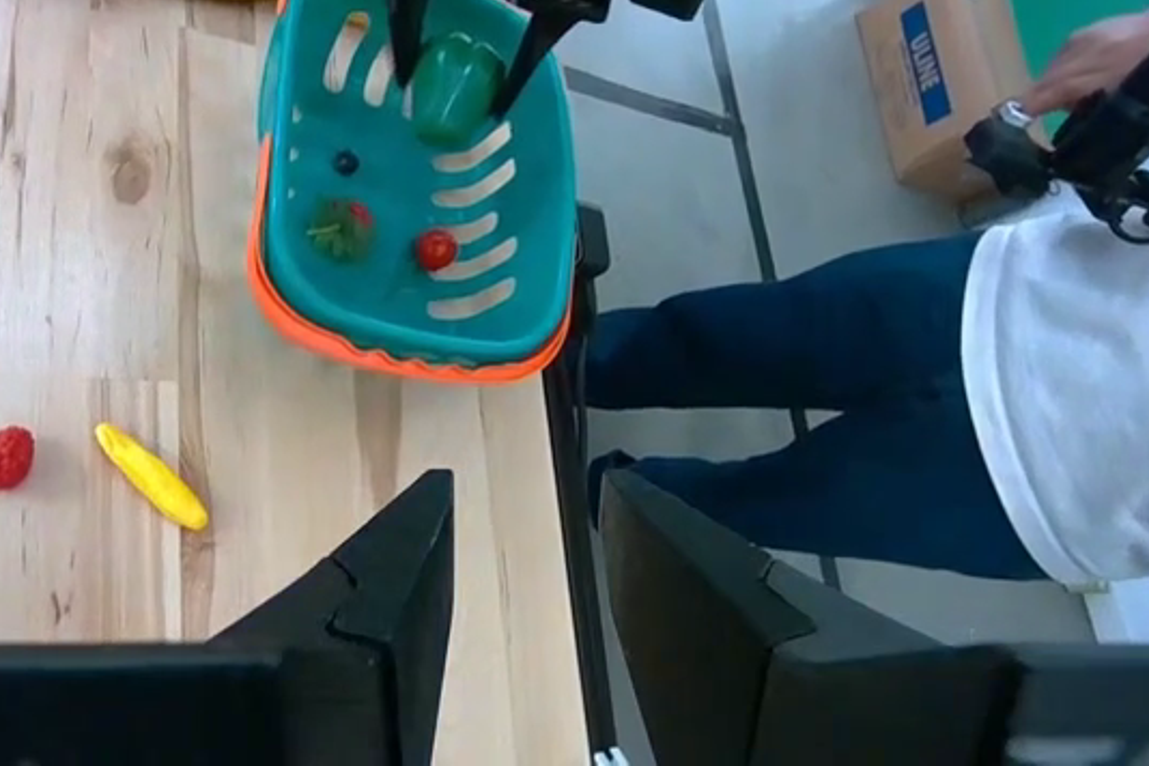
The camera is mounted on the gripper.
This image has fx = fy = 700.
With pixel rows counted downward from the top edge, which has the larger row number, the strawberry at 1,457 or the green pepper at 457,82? The strawberry.
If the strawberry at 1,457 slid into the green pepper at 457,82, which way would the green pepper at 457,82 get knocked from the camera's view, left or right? Right.
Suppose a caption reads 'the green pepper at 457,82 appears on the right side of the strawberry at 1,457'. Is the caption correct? Yes.
